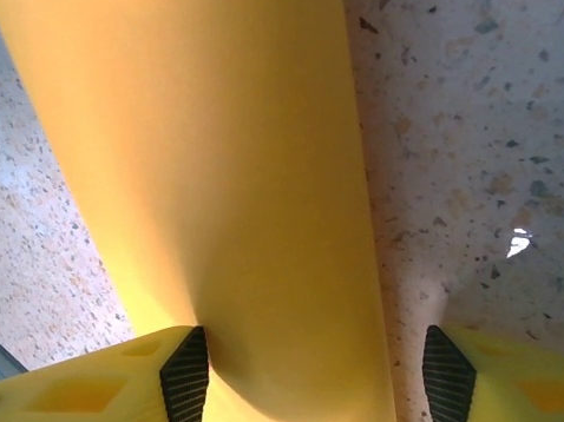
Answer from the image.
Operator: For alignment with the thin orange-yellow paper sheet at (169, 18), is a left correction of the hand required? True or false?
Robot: true
